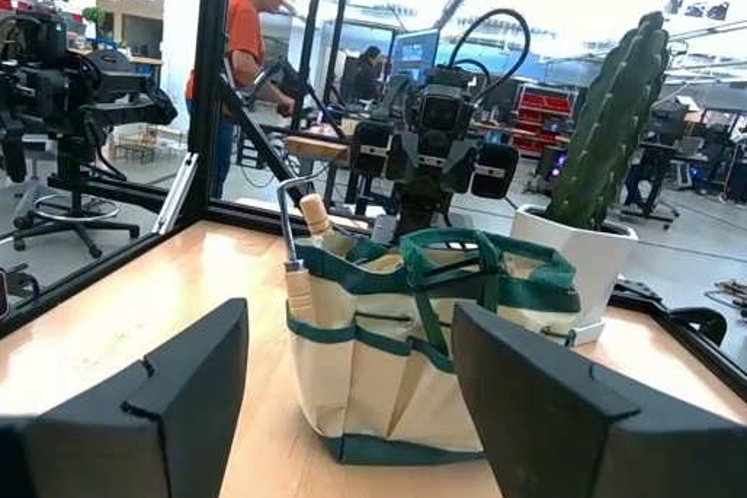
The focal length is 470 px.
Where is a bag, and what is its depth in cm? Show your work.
Pixel: (381, 402)
Opposite edges: (428, 230), (442, 461)
Span in the image = sqrt((442 - 428)^2 + (461 - 230)^2) = 231 px
Actual span: about 17.0 cm
Depth = focal length * actual span / span in the image = 470 * 17.0 / 231 = 34.6 cm
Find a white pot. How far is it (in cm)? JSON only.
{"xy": [595, 250], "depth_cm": 51.4}
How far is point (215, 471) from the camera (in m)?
0.083
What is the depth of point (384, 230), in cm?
79.2
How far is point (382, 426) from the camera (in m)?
0.325
